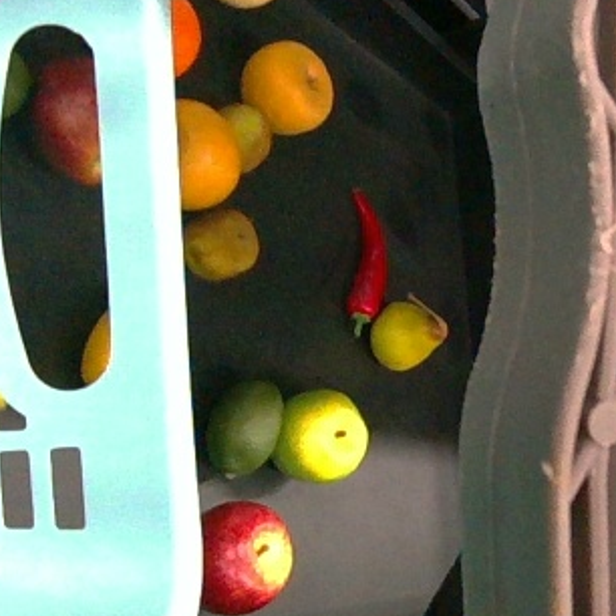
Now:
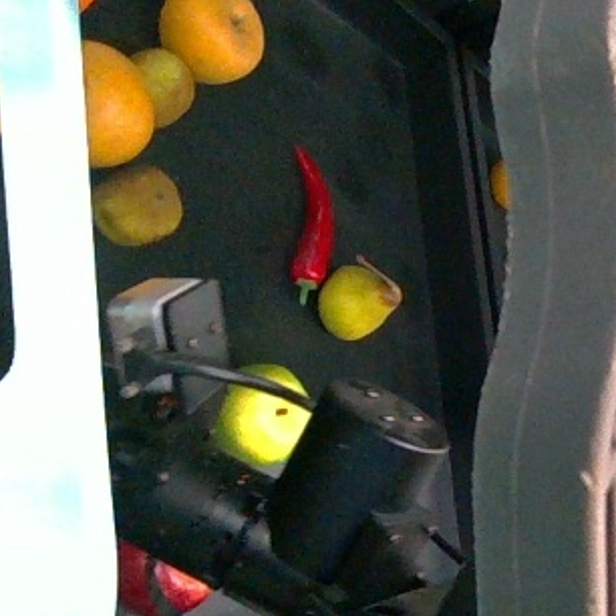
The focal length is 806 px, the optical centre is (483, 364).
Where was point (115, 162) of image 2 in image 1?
[205, 205]
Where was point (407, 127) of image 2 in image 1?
[454, 174]
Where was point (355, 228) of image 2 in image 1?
[405, 267]
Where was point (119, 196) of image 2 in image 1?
[207, 235]
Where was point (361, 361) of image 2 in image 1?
[409, 390]
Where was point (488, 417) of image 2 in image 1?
on the gripper
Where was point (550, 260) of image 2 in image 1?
moved
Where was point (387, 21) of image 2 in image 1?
[439, 76]
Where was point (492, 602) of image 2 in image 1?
on the gripper
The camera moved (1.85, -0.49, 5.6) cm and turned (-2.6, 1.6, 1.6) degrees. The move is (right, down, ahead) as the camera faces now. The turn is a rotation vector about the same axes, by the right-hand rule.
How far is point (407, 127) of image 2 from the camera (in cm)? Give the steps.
Match in image 1: (454, 174)
Lens distortion: small
With the camera's turn undone = (454, 174) rotated by (2.6, -1.6, -1.6) degrees = (425, 136)
Parallax in x = 425 - 407 = 18 px
Pixels from centre = 425 - 483 = -58 px
Depth = (focal length * move right - pixels from centre * move ahead) / parallax = (806 * 1.85 - (-58) * 5.6) / 18 = (1491.1 - (-324.8)) / 18 = 1815.9 / 18 = 100.9 cm
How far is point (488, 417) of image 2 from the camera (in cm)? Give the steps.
Match in image 1: it moves with the camera, so can't triangulate
Depth: about 6.9 cm
